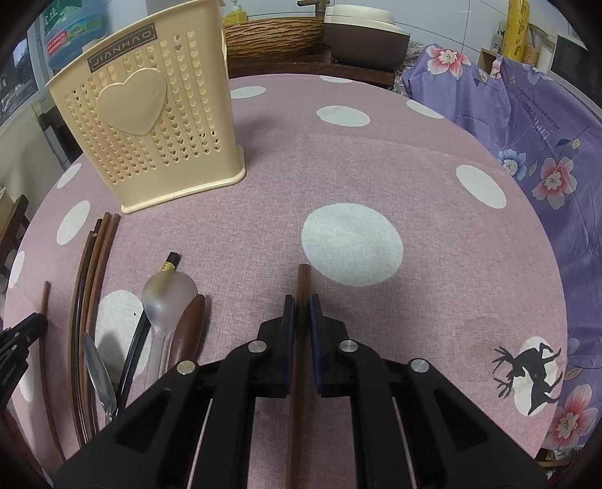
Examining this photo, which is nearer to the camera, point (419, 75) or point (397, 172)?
point (397, 172)

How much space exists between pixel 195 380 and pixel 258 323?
2.57 inches

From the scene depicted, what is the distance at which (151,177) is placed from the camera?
6.35 inches

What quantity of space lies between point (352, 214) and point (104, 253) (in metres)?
0.21

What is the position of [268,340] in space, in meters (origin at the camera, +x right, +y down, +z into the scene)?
(-0.013, 0.039, 0.086)

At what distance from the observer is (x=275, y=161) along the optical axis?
20.8cm

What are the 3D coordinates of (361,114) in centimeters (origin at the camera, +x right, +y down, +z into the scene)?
(8.2, -17.4, 27.1)

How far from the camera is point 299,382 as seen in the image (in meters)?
0.10

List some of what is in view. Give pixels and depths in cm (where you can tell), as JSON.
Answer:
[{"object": "clear plastic spoon", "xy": [168, 297]}, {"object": "darker brown stick", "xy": [302, 282], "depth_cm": 13.5}, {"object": "cream plastic basket", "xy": [151, 124], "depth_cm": 12.3}]

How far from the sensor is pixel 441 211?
0.17 meters

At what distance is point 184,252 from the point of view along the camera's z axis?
15.3 cm

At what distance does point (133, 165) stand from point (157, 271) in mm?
92

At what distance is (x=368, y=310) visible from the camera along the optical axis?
12.8cm

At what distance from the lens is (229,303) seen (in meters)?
0.13

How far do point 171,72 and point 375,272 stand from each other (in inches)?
7.32

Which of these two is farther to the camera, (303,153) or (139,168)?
(303,153)

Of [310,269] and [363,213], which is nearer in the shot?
[310,269]

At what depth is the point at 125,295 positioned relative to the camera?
132mm
